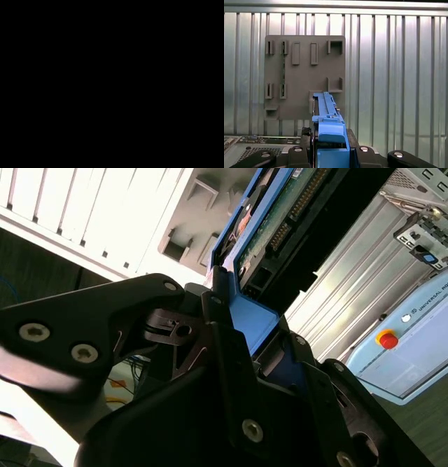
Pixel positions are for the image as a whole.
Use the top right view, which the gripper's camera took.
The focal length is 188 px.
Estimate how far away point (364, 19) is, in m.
0.492
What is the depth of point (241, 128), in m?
0.485
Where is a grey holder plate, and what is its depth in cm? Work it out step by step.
Pixel: (304, 78)
Edges: (304, 119), (305, 35)
Size in pixels = sqrt((305 - 304)**2 + (119 - 35)**2) = 84 px
True size ~ 21.4 cm
Distance = focal length * true size / size in pixels = 188 * 21.4 / 84 = 47.9 cm
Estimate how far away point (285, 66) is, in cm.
47.3
